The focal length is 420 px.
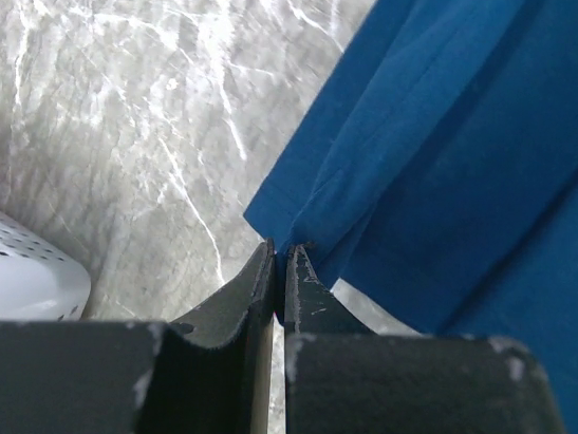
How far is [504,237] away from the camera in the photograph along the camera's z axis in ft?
0.649

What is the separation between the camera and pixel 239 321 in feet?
0.271

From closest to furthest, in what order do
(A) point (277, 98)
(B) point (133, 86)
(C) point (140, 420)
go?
(C) point (140, 420)
(A) point (277, 98)
(B) point (133, 86)

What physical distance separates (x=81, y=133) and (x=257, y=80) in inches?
4.97

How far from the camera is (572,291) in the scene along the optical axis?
18.8cm

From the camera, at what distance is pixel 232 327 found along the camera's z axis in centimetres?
7.8

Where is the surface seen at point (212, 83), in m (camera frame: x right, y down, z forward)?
(-0.045, -0.079, 0.243)

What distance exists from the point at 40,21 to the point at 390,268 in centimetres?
27.9

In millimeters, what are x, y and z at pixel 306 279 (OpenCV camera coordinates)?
(5, 16, 109)

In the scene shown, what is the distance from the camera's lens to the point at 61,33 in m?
0.274

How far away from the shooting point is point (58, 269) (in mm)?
239

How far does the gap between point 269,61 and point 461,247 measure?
14.4cm

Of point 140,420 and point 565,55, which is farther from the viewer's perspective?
point 565,55

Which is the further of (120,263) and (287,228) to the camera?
(120,263)

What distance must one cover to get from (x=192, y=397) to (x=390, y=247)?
0.183 metres

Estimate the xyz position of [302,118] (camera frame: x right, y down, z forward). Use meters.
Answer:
(0.008, -0.055, 0.228)

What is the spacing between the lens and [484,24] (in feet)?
0.624

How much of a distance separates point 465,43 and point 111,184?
0.727ft

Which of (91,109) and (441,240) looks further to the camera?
(91,109)

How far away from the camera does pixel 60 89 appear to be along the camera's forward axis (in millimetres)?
276

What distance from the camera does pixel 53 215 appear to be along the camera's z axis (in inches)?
11.16

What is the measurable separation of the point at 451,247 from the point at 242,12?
175mm

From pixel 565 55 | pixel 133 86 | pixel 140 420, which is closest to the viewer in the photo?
pixel 140 420
